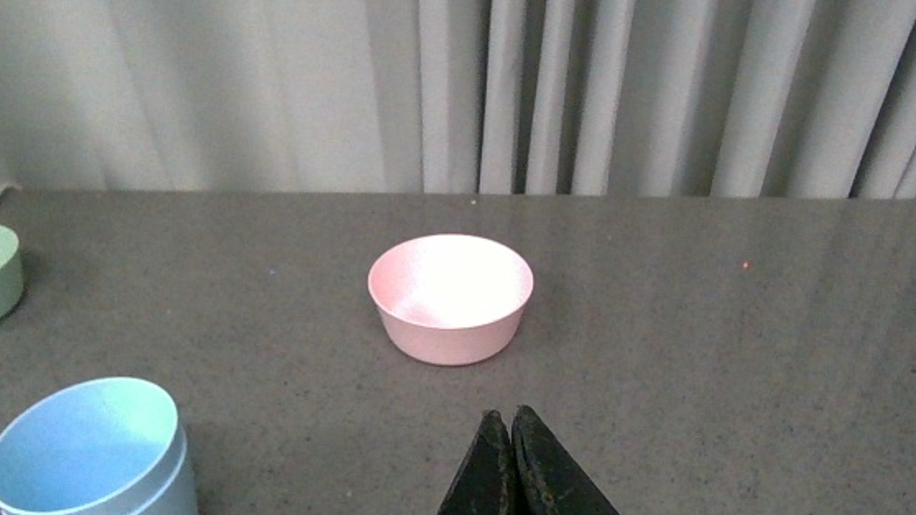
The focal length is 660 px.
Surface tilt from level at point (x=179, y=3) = 87 degrees
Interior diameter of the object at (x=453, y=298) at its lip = 4.5 inches
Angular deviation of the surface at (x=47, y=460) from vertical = 15 degrees
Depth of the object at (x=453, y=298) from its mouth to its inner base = 1.7 inches
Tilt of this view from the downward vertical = 59 degrees
